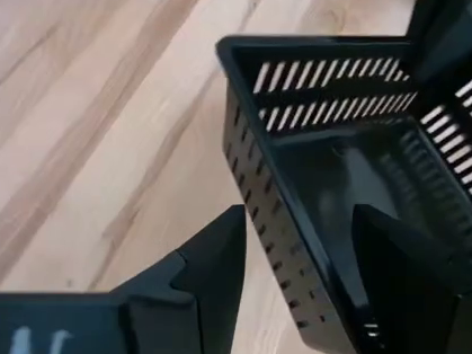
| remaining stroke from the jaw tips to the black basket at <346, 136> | 0.089 m |
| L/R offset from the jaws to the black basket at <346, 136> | right by 0.033 m |
